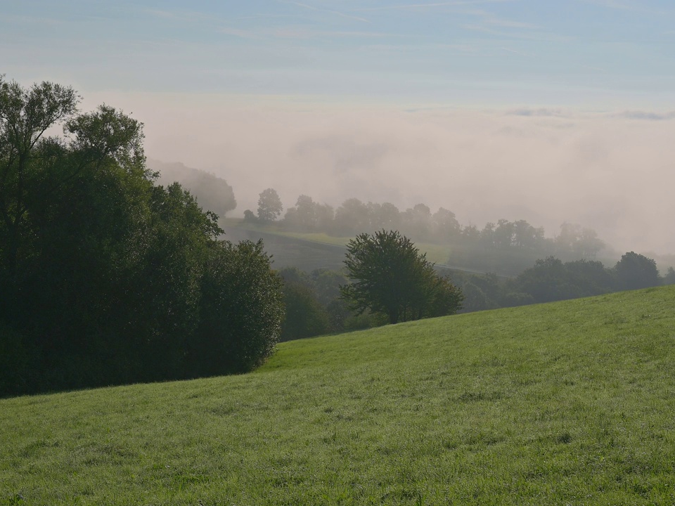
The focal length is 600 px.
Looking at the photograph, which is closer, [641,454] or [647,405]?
[641,454]

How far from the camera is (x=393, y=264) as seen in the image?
7818 centimetres

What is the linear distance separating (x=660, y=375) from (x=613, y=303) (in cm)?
2225

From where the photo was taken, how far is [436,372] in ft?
82.1

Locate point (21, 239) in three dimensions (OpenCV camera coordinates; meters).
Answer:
(-20.56, -0.84, 39.07)

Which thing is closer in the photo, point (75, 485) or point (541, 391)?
point (75, 485)

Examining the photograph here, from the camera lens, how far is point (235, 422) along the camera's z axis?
19.4 metres

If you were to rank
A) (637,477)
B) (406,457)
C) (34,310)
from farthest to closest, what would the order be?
(34,310), (406,457), (637,477)

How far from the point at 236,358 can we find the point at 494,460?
3245 centimetres

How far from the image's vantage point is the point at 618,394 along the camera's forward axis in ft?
57.0

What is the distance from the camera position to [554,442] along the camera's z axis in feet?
43.4

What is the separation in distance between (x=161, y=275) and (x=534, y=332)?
80.1 feet

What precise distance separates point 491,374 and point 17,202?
33.2 meters

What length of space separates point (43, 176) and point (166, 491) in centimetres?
3284

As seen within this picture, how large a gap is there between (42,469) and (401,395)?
11469mm

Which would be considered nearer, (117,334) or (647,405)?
(647,405)

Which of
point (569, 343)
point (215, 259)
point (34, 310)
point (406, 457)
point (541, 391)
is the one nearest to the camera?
point (406, 457)

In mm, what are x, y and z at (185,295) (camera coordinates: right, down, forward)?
(-10439, 2924, 41083)

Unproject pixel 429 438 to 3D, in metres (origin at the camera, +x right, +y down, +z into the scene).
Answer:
(2.29, 4.64, 14.86)

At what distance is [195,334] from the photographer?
140 feet

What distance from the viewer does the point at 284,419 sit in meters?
19.3

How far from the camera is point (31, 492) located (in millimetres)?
13716

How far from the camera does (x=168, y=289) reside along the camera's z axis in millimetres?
40813
